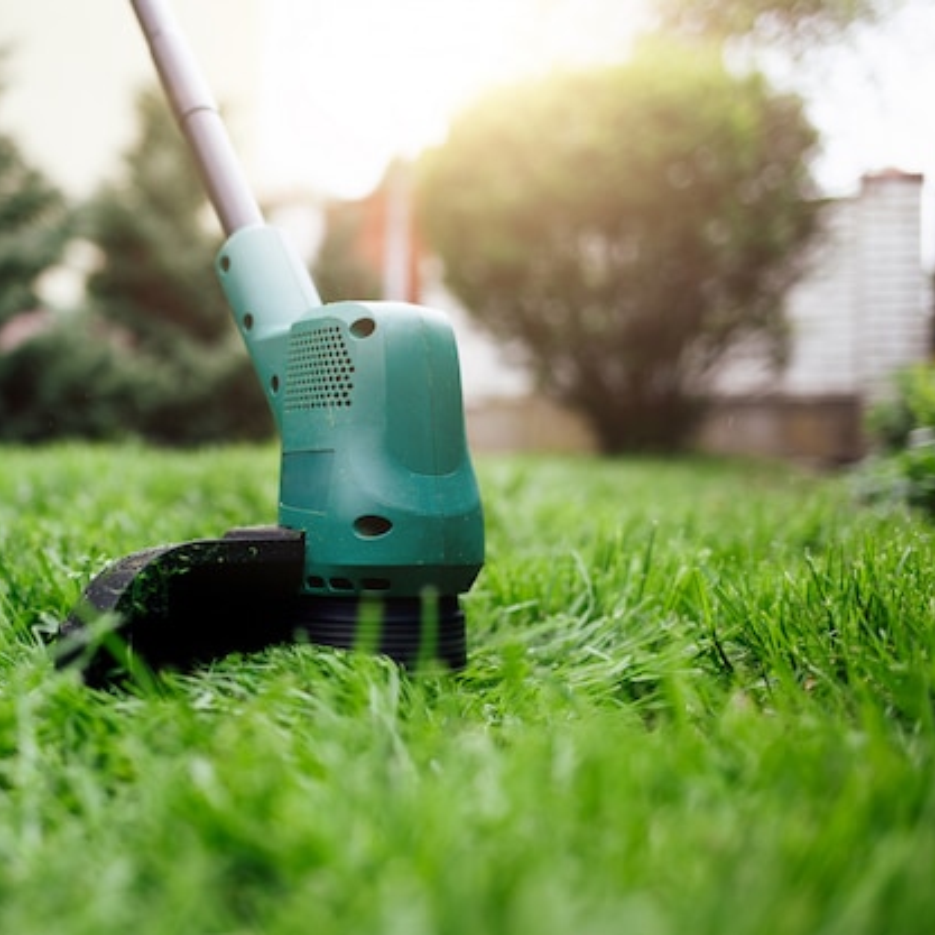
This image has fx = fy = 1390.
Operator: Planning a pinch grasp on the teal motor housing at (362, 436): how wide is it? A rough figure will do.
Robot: 12 centimeters.
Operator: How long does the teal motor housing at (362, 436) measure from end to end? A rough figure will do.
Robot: 27 centimeters.
